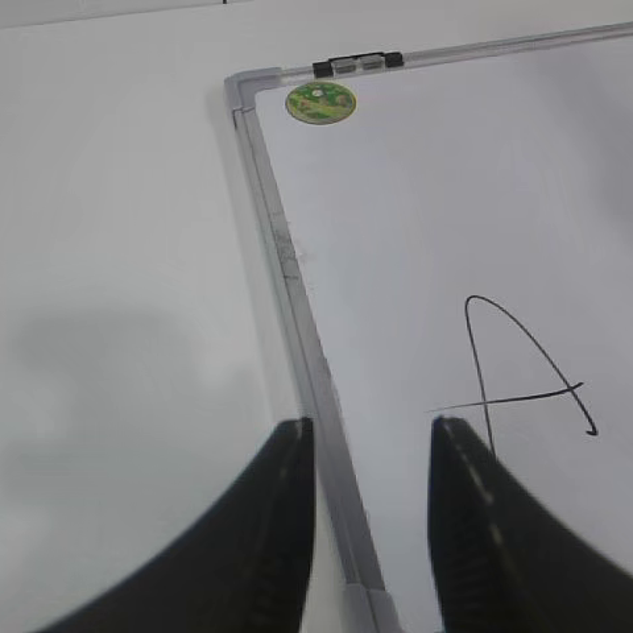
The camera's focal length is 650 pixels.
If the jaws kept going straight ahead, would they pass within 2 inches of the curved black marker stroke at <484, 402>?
No

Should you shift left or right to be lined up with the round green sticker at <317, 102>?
Left

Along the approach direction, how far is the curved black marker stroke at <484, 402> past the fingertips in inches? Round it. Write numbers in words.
Eight inches

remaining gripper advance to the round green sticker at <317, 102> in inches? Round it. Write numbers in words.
Seventeen inches

